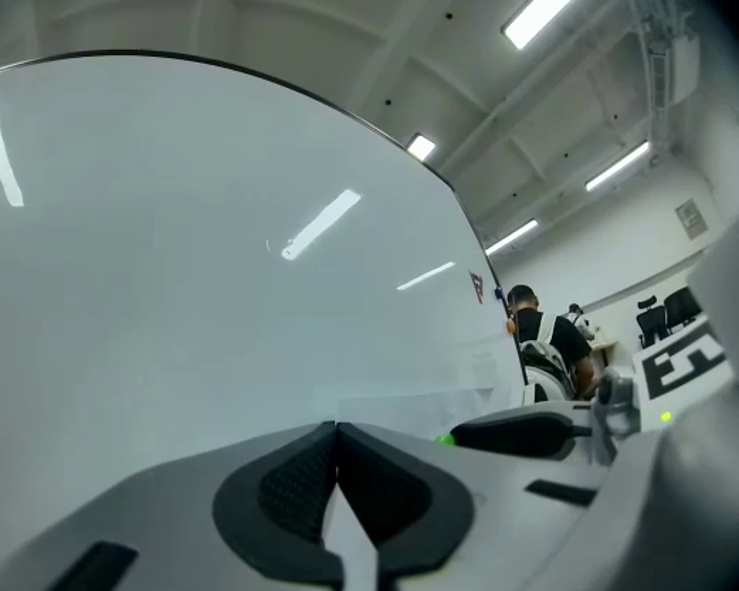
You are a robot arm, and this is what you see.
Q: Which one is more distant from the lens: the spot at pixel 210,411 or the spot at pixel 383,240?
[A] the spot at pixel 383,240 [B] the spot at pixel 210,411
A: A
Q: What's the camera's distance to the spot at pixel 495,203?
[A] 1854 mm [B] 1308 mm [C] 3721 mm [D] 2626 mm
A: C
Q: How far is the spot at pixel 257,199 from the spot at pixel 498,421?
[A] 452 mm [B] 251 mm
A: B
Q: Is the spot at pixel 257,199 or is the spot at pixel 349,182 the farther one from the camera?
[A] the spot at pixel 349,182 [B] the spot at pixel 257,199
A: A
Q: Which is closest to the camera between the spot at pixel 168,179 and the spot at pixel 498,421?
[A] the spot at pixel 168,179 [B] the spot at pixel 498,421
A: A
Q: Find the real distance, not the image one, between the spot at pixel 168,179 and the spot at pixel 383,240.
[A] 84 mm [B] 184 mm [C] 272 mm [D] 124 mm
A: B
